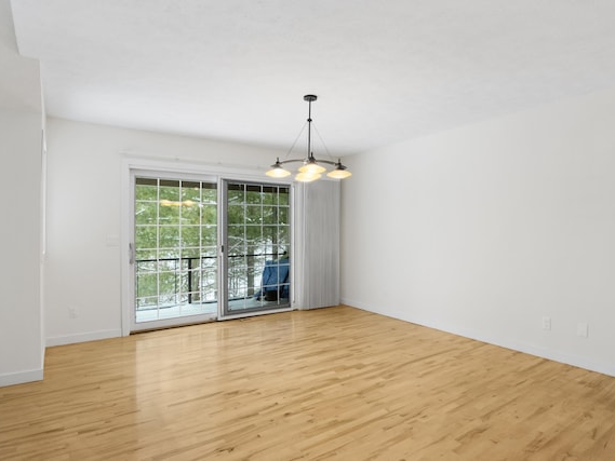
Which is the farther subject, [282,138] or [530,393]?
[282,138]

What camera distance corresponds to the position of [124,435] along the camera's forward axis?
2.36 meters

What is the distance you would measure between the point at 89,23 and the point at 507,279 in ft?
14.5

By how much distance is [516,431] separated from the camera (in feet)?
7.70

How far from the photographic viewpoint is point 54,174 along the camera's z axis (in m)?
4.26

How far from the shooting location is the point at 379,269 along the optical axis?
575 cm

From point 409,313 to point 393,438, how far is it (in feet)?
10.2

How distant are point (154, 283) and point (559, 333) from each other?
4.84 meters

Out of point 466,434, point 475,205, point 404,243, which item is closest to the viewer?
point 466,434

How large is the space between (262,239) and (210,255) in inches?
33.1

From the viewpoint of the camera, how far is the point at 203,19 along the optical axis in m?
2.27

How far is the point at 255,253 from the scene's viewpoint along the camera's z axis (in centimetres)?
574

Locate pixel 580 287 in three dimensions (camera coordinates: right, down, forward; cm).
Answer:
(263, 55, 345)

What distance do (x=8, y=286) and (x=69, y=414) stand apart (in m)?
1.32

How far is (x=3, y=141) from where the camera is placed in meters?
3.19

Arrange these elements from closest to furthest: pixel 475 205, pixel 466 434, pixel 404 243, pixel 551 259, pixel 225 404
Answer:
1. pixel 466 434
2. pixel 225 404
3. pixel 551 259
4. pixel 475 205
5. pixel 404 243

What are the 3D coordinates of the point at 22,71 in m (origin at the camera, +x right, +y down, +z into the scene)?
(-2.10, -1.17, 2.75)

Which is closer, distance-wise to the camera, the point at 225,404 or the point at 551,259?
the point at 225,404

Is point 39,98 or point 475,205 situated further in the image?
point 475,205

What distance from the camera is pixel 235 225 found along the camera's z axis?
5.51m

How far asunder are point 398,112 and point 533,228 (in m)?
1.90

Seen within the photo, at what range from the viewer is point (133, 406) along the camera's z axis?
2757 mm

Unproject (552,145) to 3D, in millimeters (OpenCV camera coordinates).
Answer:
(2494, -868, 3647)
